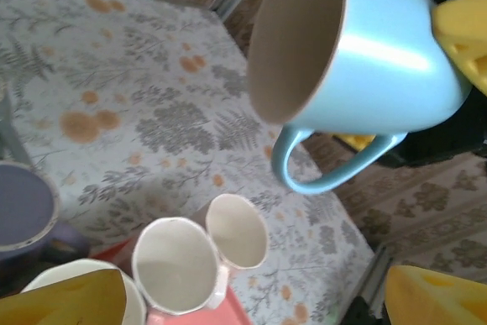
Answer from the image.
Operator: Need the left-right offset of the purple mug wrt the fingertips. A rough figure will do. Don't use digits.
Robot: left seven inches
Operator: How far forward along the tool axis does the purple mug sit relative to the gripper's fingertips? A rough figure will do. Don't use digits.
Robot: five inches
